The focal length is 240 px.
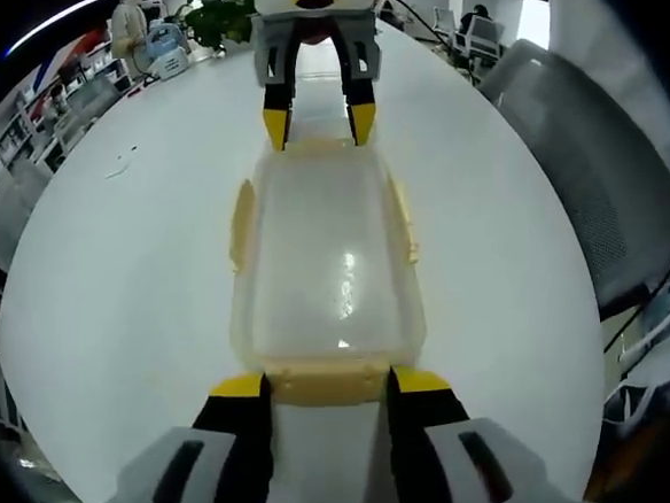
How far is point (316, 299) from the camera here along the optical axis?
0.14m

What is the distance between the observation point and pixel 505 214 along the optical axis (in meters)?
0.18

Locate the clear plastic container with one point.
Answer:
(327, 261)

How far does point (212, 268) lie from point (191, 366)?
0.07 m

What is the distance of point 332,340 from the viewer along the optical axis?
0.13 meters

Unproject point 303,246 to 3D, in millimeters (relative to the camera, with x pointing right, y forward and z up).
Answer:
(-20, 156, 3)

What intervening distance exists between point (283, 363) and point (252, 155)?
0.626 feet

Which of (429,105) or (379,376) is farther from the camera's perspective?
(429,105)

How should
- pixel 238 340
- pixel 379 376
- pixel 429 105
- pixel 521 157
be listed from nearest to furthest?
1. pixel 379 376
2. pixel 238 340
3. pixel 521 157
4. pixel 429 105

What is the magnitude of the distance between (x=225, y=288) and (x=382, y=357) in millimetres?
108

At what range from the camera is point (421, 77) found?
334 mm

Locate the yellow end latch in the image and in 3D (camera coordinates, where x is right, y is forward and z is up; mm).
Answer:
[327, 386], at (-3, 108, -67)

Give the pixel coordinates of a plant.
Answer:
[219,17]

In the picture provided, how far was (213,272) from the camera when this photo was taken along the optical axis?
15.5 cm

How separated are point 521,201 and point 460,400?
193mm

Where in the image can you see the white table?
[118,272]

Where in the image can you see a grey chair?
(600,157)

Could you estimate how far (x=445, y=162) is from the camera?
208 millimetres

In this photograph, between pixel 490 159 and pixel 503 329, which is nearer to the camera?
pixel 503 329

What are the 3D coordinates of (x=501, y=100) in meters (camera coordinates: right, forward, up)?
(0.322, 0.315, 0.293)

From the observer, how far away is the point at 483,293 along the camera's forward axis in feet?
0.47

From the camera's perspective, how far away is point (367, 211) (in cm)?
16.9
